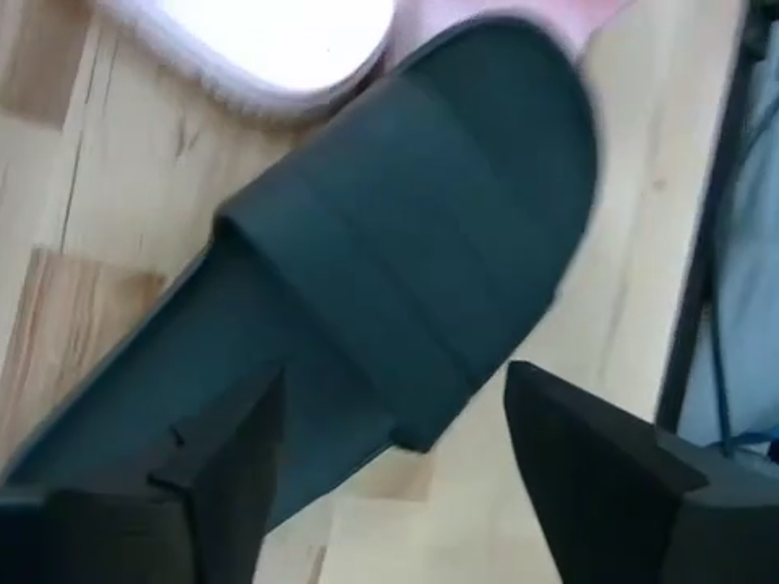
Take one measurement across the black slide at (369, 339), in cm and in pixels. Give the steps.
Actual size ≈ 10.4 cm
Edges: (220, 211), (456, 414)
Apparent size = √((456 - 220)² + (414 - 211)²) = 311 px
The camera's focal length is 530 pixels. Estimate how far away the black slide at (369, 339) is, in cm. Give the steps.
Distance = focal length · actual size / apparent size = 530 · 10.4 / 311 = 17.7 cm
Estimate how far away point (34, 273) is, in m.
0.185
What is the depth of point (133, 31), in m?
0.192
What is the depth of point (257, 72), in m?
0.183
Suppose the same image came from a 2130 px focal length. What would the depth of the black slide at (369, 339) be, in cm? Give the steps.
Distance = focal length · actual size / apparent size = 2130 · 10.4 / 311 = 71.2 cm
